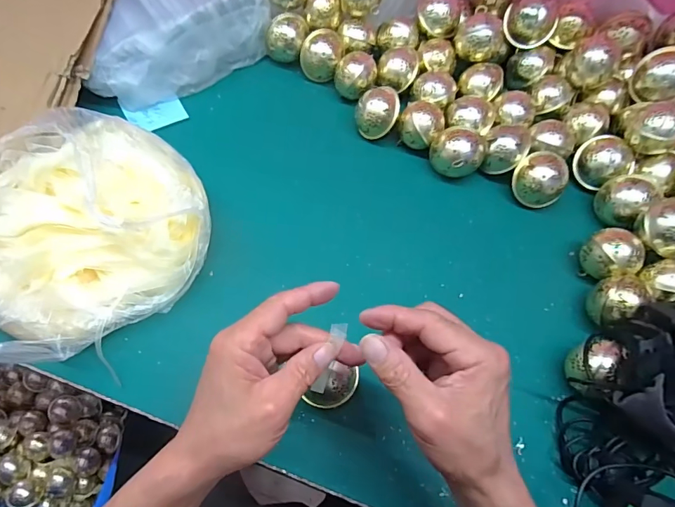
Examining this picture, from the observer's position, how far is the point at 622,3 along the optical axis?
2.530 ft

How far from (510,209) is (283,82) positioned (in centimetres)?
36.6

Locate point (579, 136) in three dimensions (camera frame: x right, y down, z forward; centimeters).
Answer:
(30.6, -14.6, 63.2)

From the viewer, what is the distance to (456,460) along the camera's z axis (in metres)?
0.272

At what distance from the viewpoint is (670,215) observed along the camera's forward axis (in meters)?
0.525

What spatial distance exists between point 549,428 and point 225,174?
470mm

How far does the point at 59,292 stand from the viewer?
39.0 centimetres

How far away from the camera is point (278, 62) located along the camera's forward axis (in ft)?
2.227

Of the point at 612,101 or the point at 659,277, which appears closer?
the point at 659,277

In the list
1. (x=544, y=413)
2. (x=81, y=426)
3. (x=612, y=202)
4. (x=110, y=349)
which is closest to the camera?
(x=110, y=349)

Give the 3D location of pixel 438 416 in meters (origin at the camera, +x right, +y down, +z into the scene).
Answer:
(0.060, 0.101, 0.268)

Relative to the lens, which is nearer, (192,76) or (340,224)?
(340,224)

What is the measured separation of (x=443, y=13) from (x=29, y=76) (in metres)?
0.575

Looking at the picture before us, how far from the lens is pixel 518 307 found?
0.518 meters

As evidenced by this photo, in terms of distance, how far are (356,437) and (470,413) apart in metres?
0.179

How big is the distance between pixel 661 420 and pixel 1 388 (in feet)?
3.801

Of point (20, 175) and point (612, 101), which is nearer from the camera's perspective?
point (20, 175)

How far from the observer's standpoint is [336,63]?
25.35 inches

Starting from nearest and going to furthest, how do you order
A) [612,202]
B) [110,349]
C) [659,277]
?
[110,349], [659,277], [612,202]

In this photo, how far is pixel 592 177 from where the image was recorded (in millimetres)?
616

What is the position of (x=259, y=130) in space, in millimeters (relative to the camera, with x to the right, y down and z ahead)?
(-113, -168, 617)

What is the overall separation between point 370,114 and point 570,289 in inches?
12.61

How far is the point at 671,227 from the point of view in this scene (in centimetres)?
52.5
